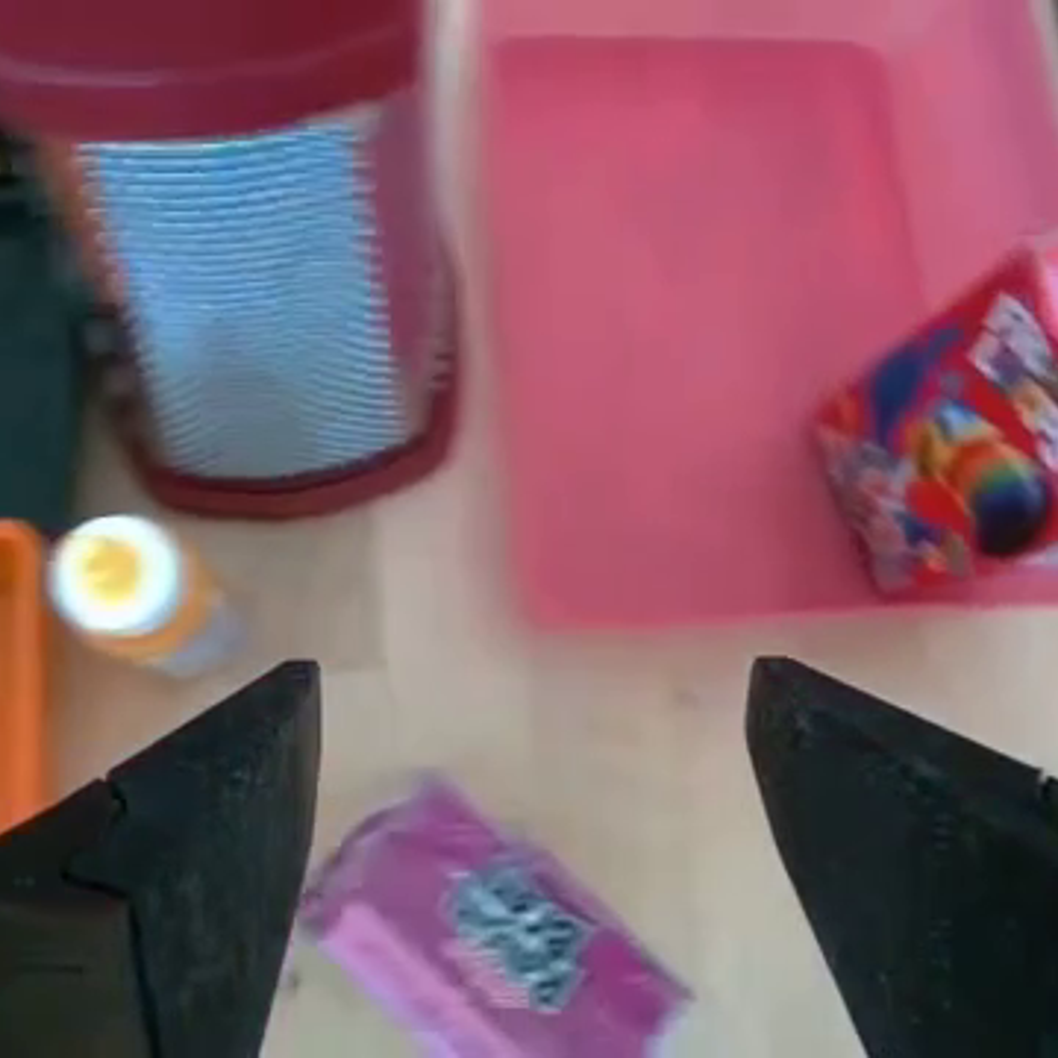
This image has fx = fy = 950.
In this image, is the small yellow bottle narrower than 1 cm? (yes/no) No.
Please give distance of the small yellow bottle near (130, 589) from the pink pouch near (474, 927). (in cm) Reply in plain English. The distance separating the small yellow bottle and the pink pouch is roughly 10.8 cm.
